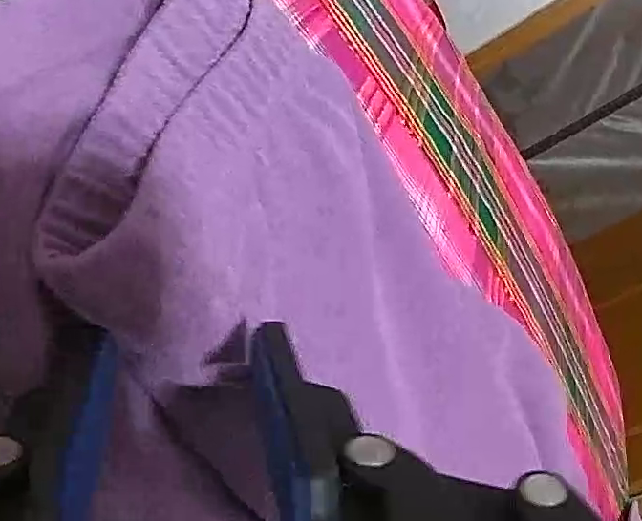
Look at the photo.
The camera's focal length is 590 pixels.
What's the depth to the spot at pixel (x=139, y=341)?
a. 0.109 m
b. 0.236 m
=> a
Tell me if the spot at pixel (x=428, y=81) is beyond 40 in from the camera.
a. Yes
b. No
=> b
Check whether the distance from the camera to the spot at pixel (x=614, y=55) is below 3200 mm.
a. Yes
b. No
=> a
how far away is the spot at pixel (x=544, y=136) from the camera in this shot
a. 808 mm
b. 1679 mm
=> b
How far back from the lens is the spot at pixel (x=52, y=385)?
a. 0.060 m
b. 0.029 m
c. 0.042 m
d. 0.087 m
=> d
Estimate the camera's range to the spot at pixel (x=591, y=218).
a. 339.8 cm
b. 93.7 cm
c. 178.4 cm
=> c
